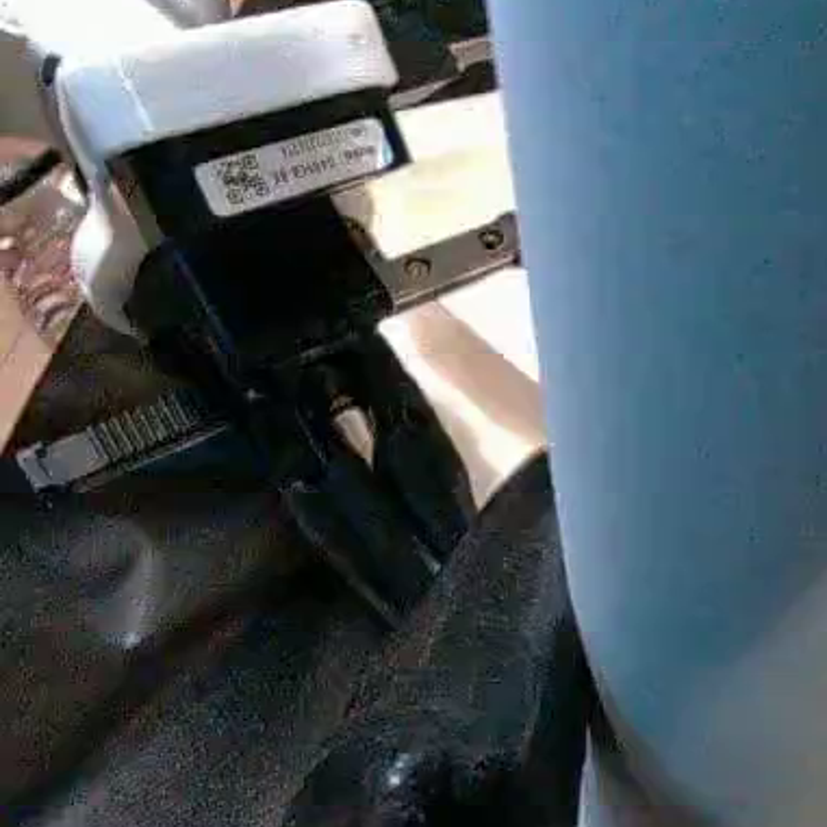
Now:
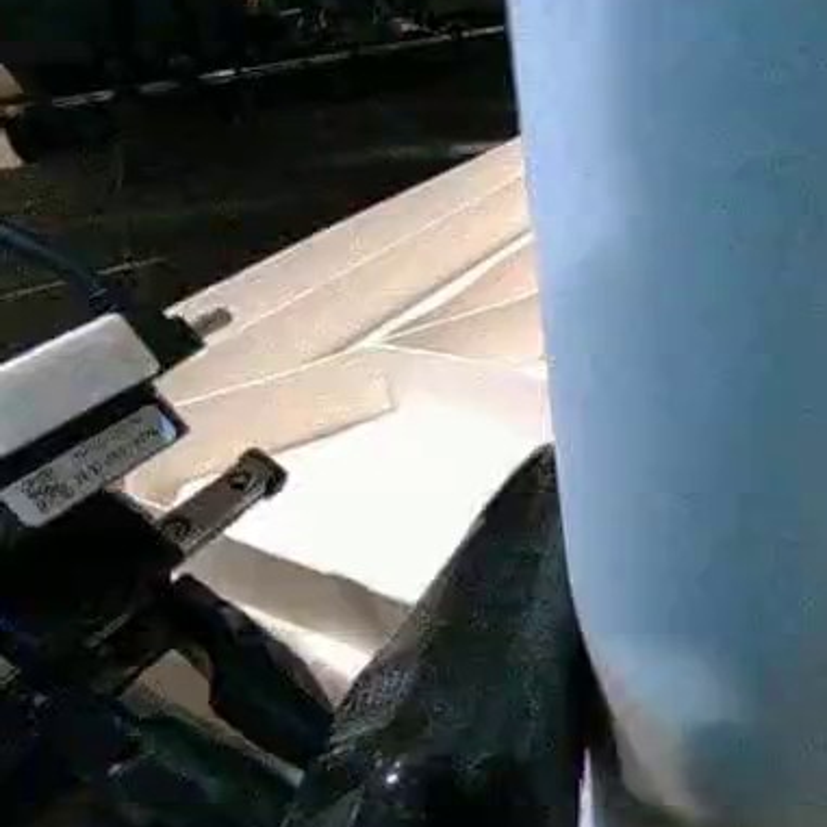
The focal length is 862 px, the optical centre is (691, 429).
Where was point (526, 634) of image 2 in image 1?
on the gripper
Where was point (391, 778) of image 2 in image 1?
on the gripper
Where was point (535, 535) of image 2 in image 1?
on the gripper
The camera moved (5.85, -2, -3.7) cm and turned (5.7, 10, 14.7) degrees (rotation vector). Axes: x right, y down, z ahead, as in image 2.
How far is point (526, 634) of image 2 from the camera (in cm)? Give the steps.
In image 1: it moves with the camera, so can't triangulate
Estimated depth ≈ 7.2 cm
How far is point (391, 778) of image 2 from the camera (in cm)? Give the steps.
In image 1: it moves with the camera, so can't triangulate
Estimated depth ≈ 6.0 cm
